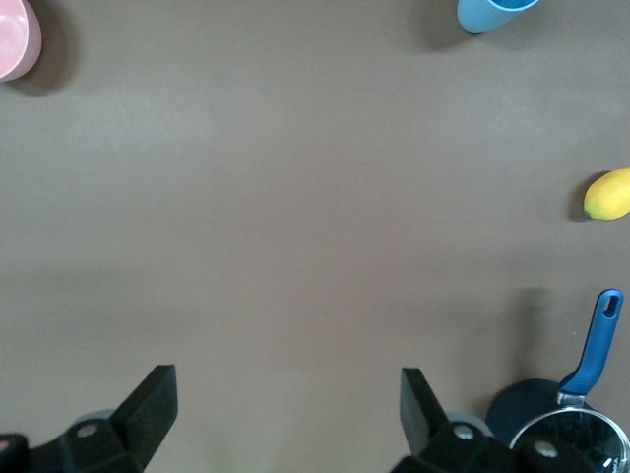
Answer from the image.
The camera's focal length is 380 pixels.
How much farther away does pixel (576, 189) sit than pixel (110, 426)?
A. 42.7 cm
B. 74.9 cm
Answer: A
Checking: how far is pixel (19, 50) from my camera right now?
A. 31.5 cm
B. 51.0 cm
Answer: B
Is it more than 91 cm from the camera to pixel (190, 98)?
A. Yes
B. No
Answer: B
Report the depth value at pixel (271, 369).
A. 105.3 cm
B. 59.2 cm
Answer: B
Length of the straight line joining pixel (271, 369) and pixel (576, 189)?
A. 23.9 cm
B. 52.1 cm
Answer: B
